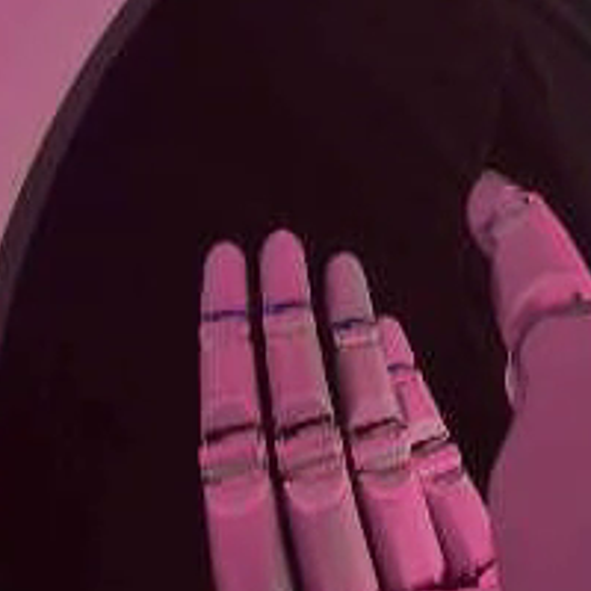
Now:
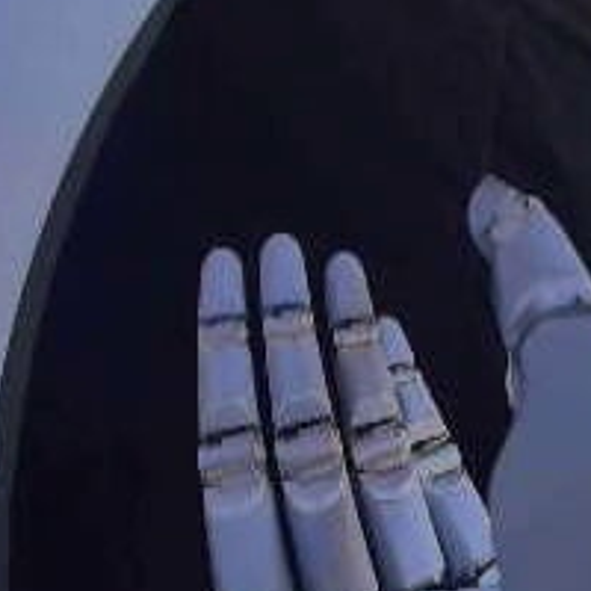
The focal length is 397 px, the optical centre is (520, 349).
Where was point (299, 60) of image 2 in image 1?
[307, 33]
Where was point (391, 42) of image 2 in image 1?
[401, 25]
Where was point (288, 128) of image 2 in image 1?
[290, 101]
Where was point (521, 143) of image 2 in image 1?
[525, 142]
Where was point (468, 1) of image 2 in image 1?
out of view
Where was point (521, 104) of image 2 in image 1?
[527, 103]
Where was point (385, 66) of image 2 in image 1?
[393, 49]
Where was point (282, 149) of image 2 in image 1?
[282, 122]
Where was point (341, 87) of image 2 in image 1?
[347, 65]
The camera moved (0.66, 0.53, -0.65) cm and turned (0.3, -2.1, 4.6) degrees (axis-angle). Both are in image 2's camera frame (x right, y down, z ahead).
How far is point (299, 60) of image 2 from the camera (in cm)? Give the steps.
Same point in image 1: (307, 33)
Lens distortion: too large to triangulate
Estimated depth: about 48.0 cm
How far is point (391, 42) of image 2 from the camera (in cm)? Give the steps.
Same point in image 1: (401, 25)
Lens distortion: too large to triangulate
Estimated depth: about 56.3 cm
